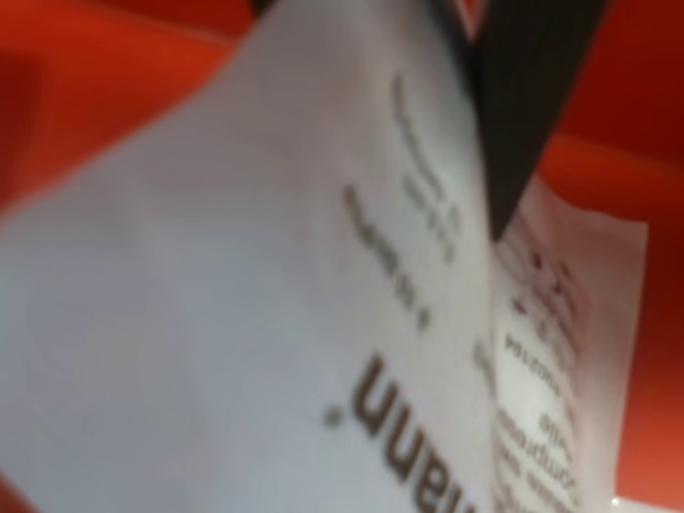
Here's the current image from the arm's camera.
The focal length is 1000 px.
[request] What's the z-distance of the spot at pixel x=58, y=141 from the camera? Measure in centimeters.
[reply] 14.6 cm.
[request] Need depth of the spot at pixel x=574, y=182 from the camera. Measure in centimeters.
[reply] Estimated at 13.8 cm.
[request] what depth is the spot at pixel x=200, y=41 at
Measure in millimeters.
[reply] Approximately 155 mm.
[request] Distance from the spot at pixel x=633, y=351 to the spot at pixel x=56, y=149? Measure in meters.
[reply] Around 0.084 m.
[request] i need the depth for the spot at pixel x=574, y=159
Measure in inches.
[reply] Estimated at 5.5 in.
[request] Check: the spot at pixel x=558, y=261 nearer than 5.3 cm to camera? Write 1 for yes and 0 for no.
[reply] 0
